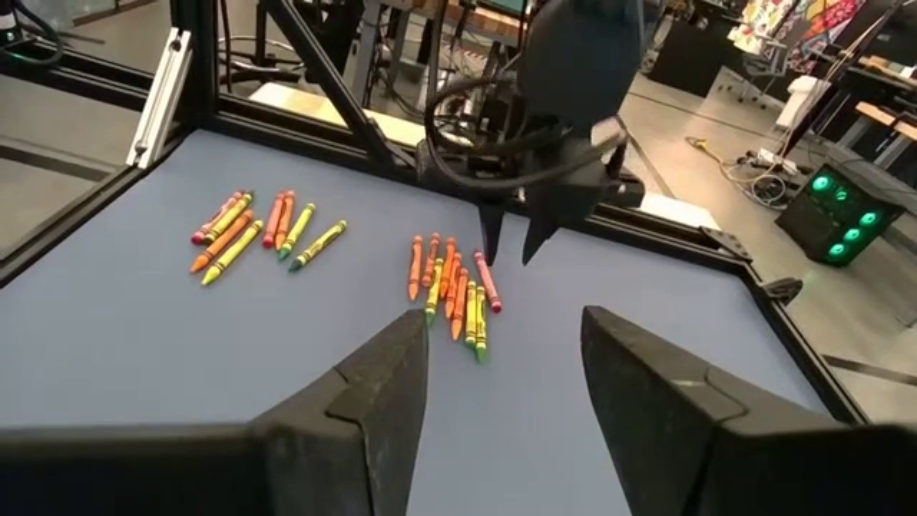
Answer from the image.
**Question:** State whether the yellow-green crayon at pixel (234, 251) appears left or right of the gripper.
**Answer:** Left.

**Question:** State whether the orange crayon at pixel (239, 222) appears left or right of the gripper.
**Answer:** Left.

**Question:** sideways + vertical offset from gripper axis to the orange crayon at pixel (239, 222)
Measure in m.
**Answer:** 0.210 m to the left, 0.067 m down.

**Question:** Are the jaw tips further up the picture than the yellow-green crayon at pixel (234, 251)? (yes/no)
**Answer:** No.

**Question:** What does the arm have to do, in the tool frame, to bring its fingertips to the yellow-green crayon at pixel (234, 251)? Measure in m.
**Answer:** 0.201 m to the left, 0.081 m down, 0.274 m forward.

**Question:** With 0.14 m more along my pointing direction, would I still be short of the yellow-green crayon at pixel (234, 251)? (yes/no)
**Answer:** Yes.

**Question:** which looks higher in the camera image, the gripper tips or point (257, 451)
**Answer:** The gripper tips.

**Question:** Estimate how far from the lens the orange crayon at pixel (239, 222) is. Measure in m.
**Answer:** 0.425 m.

